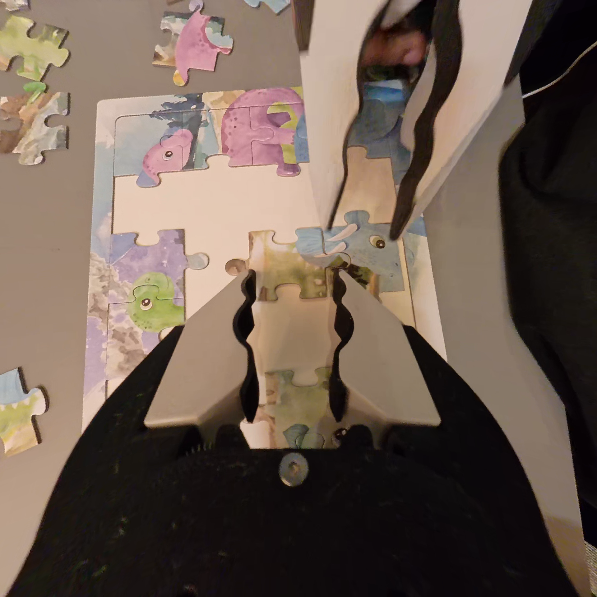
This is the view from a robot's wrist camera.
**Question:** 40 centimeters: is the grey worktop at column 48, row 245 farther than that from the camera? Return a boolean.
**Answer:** False

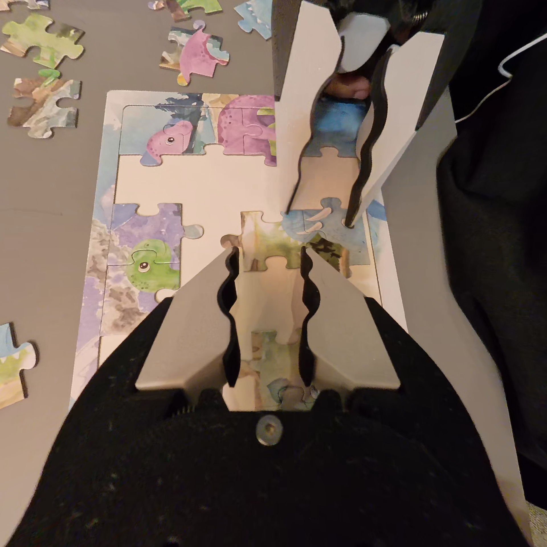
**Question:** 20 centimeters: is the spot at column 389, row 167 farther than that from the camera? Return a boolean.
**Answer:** False

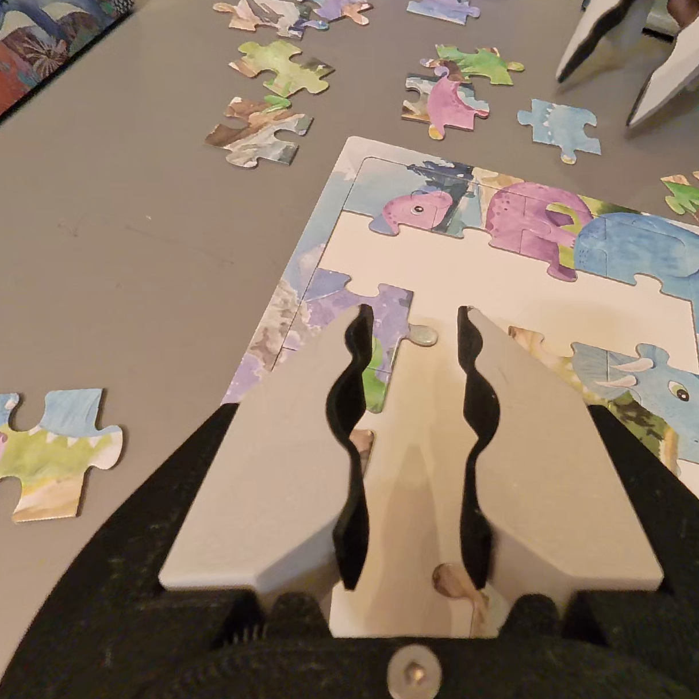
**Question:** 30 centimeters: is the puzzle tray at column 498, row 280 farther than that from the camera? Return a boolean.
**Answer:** False

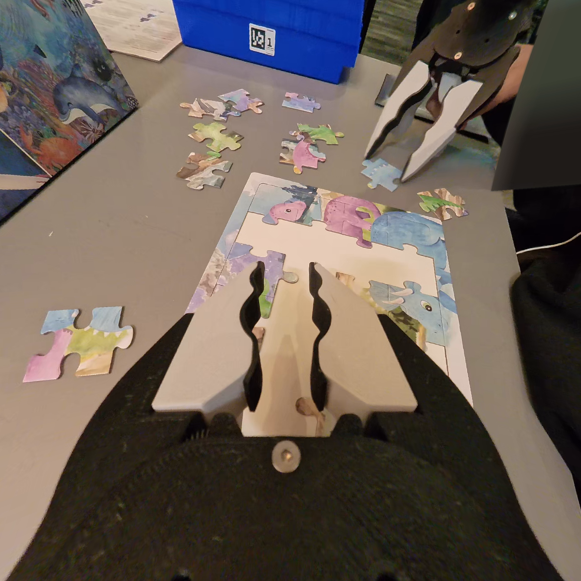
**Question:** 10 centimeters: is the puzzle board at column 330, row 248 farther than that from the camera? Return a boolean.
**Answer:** True

